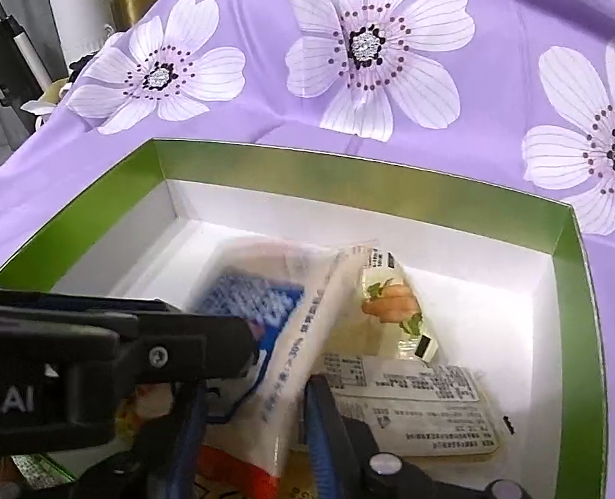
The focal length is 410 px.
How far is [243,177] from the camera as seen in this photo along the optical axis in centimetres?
25.7

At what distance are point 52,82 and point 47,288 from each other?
135.6cm

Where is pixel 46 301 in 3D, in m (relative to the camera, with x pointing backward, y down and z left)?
(-0.118, 0.016, 0.089)

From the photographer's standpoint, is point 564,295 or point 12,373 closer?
point 12,373

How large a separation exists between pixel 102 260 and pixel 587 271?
10.68 inches

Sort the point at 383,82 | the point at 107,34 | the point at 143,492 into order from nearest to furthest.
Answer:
the point at 143,492, the point at 383,82, the point at 107,34

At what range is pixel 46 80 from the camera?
1036mm

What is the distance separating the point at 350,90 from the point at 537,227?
29.4 centimetres

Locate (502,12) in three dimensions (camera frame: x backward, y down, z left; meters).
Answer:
(-0.335, -0.247, -0.209)

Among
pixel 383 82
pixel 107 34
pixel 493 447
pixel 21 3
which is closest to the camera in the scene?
pixel 493 447

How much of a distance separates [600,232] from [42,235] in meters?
0.409

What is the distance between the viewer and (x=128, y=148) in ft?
1.313

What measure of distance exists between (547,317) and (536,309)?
0.024 meters

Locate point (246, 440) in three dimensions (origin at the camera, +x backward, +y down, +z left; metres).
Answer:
(-0.111, 0.057, 0.017)

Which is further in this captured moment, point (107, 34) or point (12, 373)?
point (107, 34)

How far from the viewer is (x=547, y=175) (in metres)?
0.348

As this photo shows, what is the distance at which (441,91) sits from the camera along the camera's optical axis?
0.392 m

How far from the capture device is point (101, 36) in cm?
88.8

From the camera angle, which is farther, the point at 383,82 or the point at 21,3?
the point at 21,3

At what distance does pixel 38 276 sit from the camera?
19.1 centimetres

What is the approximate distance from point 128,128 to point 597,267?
0.501 metres

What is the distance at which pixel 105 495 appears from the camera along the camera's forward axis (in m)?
0.057

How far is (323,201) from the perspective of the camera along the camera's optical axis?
247mm
